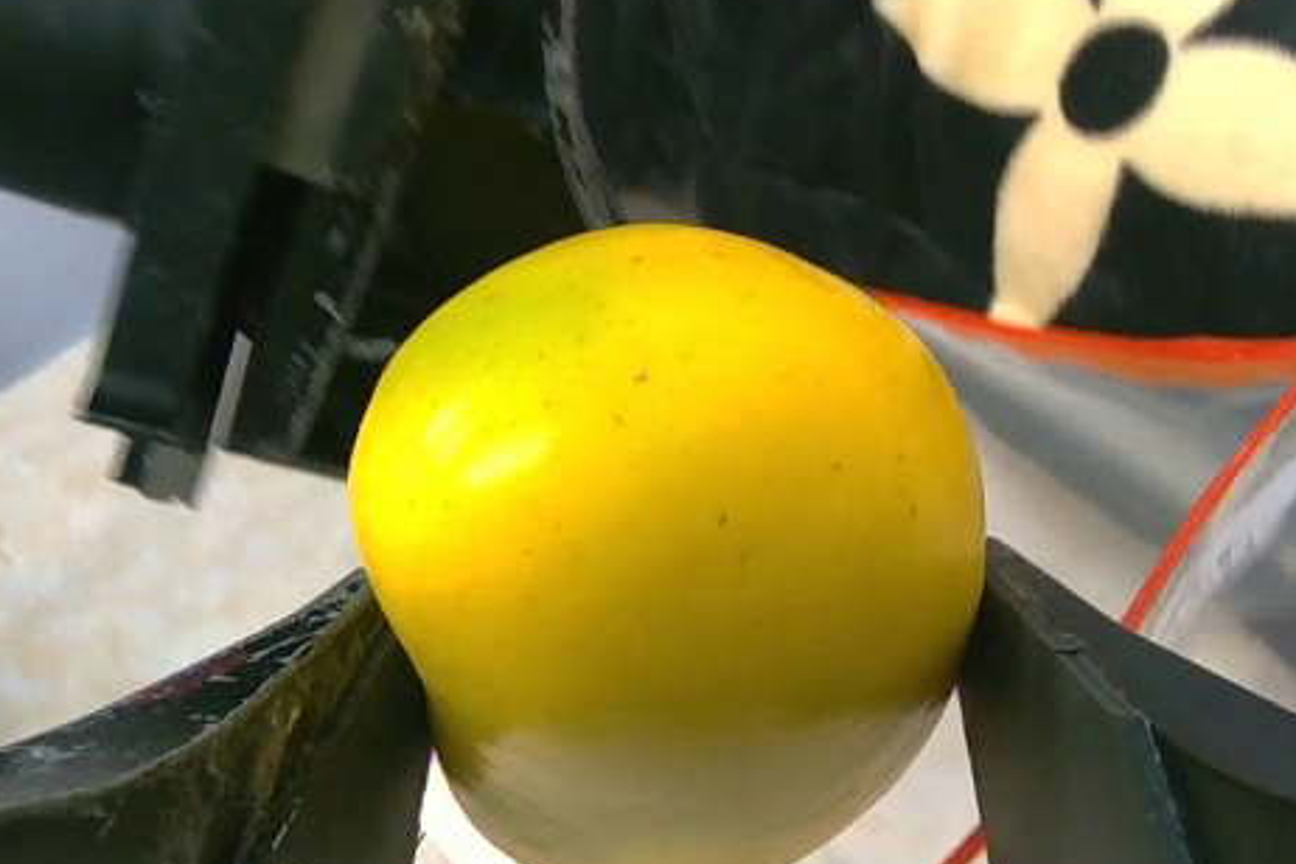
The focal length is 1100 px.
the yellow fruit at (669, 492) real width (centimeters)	5.9
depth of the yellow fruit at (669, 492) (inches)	3.7
